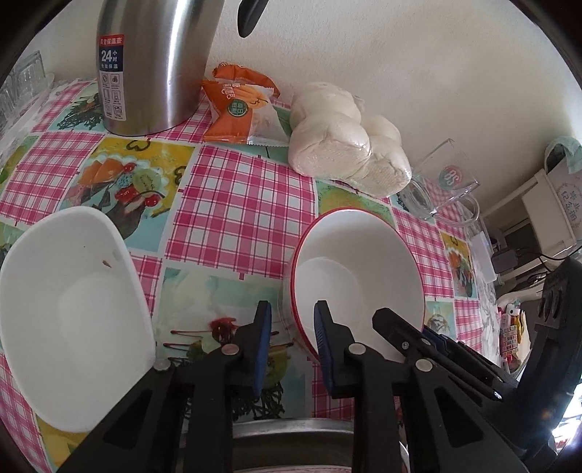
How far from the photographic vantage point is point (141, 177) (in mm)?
159

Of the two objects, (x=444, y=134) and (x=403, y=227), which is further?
(x=444, y=134)

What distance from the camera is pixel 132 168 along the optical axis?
6.25 inches

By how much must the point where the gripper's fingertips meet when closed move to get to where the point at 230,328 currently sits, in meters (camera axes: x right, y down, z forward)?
(-0.042, 0.021, 0.018)

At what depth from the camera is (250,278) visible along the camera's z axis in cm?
16.8

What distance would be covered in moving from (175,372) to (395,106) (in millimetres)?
431

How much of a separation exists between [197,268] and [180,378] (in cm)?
10.1

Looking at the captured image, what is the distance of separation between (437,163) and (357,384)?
29.7cm

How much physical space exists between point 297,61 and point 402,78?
168 mm

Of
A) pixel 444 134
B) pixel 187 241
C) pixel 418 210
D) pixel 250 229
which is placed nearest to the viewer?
pixel 187 241

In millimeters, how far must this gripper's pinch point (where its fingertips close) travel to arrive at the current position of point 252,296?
43

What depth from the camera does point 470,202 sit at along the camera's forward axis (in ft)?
1.543

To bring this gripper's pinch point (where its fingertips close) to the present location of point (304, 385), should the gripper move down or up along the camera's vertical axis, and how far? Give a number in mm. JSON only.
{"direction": "down", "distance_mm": 70}

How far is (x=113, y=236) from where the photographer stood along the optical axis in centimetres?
8.1

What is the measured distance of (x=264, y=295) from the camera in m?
0.167

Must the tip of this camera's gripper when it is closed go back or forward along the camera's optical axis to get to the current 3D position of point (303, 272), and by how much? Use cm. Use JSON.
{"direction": "forward", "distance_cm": 4.6}

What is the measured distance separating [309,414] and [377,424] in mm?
129

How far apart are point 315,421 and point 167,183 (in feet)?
0.673

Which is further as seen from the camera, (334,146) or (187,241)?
(334,146)

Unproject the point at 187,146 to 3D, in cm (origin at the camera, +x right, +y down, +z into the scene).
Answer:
(-10.3, -10.5, 19.1)

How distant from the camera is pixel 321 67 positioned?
24.6 cm

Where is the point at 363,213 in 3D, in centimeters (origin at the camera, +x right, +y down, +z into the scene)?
(5.2, -2.7, 15.2)

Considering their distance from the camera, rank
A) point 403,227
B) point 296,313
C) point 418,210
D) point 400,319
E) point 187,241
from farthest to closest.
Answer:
point 418,210, point 403,227, point 187,241, point 400,319, point 296,313

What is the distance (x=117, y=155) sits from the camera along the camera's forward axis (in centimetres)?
15.6

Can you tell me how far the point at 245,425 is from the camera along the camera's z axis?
78mm

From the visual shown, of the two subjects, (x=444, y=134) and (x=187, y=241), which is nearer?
(x=187, y=241)

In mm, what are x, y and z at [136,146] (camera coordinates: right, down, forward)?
(-156, -105, 168)
